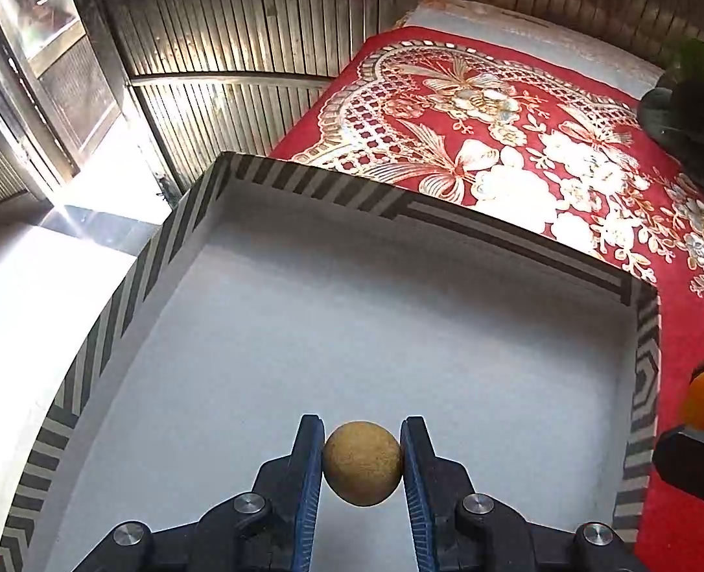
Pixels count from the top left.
**Figure out the depth difference between the spot at x=56, y=202 and the closer spot at x=87, y=323
In millimeters, please. Answer in JSON.**
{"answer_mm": 334}

**Would the spot at x=461, y=95 be farther from the viewpoint than the spot at x=673, y=321? Answer in JSON.**
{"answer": true}

**Is the spot at x=572, y=305 farther from the camera than the spot at x=105, y=131, or is it the other way around? Answer in JSON.**
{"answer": "spot at x=105, y=131"}

**Give the depth of the spot at x=361, y=196 relative to the camera. In millimeters, please. Answer in JSON.**
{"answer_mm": 183}

**What's the length of the vector from the spot at x=105, y=131 to the spot at x=361, y=196 (millimeters)? Answer in JSON.**
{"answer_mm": 2105}

